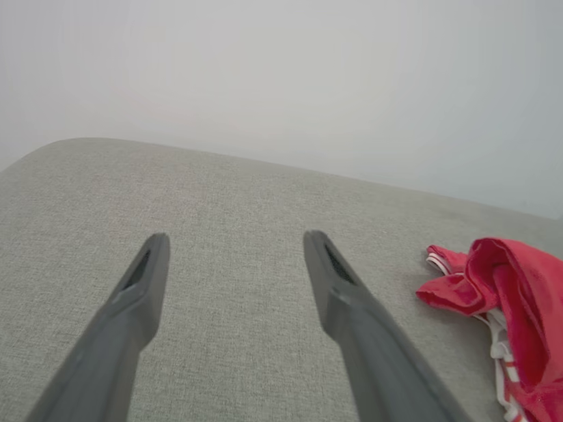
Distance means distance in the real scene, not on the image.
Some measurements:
**How far are the spot at <145, 410> and the spot at <271, 364> from each other? Tell me briefly.**
It comes to 0.081m.

**which is deeper the spot at <235, 67> or the spot at <200, 318>
Tell me briefly.**
The spot at <235, 67>, it's more distant.

**Which object has the greater depth, the spot at <401, 175> or the spot at <145, 410>? Tell me briefly.**
The spot at <401, 175> is deeper.

**If I'm looking through this camera, how far away is the spot at <240, 259>? Tell me briefly.**
It's 0.290m away.

